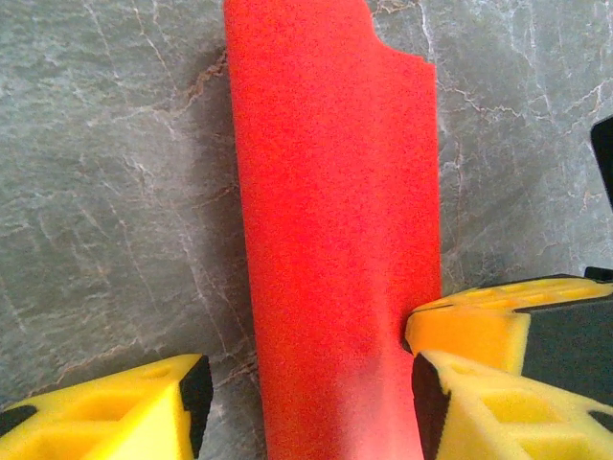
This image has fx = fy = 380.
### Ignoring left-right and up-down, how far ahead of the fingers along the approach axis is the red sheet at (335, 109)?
Approximately 2.5 cm.

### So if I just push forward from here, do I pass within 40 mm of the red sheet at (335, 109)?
no

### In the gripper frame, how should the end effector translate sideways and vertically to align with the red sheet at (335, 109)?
0.7 cm to the right and 5.9 cm up.

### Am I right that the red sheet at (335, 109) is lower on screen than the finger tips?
No.

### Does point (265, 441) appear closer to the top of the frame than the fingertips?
No.

